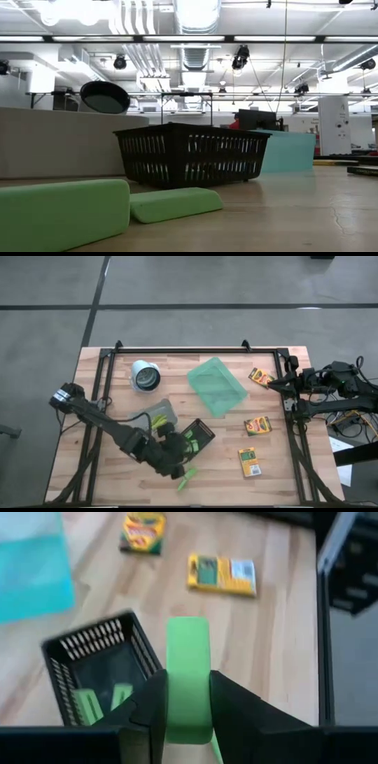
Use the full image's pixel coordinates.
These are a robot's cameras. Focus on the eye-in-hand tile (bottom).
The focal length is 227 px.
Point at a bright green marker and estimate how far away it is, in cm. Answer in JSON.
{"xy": [187, 680], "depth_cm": 10.0}
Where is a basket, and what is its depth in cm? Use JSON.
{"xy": [98, 702], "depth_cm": 27.2}
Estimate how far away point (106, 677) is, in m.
0.29
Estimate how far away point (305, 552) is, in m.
0.43
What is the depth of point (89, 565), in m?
0.38
